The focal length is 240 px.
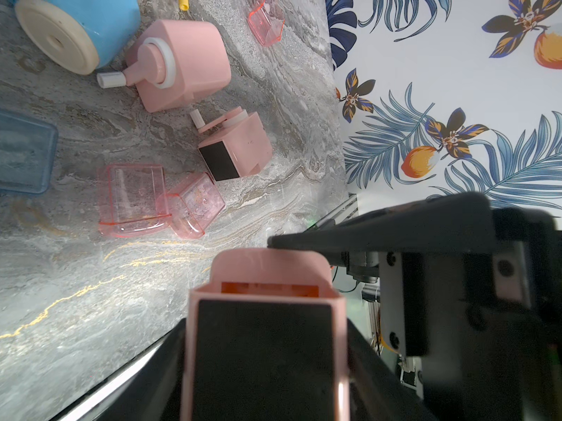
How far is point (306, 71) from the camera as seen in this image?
507 mm

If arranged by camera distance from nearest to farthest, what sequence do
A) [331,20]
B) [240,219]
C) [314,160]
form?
[240,219] < [314,160] < [331,20]

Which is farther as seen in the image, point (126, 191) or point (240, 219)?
point (240, 219)

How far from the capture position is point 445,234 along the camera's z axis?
90mm

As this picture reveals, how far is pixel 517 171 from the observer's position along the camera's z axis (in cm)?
54.3

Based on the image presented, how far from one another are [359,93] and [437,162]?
27.2cm

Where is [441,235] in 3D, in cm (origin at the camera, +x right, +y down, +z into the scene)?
(5.8, 0.8, 9.0)

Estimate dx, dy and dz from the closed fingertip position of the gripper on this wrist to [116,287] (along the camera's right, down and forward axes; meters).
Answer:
(-0.144, 0.020, 0.111)

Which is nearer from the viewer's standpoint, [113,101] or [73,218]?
[73,218]

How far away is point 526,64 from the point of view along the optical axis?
0.496 metres

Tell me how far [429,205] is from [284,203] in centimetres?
34.4

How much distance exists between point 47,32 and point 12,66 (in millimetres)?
37

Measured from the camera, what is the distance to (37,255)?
0.540ft

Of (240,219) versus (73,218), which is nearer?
(73,218)

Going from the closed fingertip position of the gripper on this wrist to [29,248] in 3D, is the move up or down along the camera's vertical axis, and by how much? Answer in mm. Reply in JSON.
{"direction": "up", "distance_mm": 20}

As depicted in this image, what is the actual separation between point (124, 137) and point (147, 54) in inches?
3.05

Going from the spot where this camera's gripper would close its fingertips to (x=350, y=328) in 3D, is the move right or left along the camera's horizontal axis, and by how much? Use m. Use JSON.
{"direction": "right", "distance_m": 0.031}

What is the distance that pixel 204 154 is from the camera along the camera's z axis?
0.906 feet

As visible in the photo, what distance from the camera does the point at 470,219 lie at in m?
0.089

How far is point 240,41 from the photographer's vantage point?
34.0 cm

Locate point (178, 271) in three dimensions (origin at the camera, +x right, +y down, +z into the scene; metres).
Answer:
(-0.115, 0.063, 0.260)

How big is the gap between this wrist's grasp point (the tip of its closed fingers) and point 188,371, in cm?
3.1

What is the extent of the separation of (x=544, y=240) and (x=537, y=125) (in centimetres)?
62.2

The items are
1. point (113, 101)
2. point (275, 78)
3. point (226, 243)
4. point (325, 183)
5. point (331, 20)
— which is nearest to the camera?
point (113, 101)

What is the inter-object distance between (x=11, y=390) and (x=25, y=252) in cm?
8.8

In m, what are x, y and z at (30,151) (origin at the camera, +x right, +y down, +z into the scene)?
(-0.184, -0.040, 0.159)

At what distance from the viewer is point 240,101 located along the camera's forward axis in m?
0.340
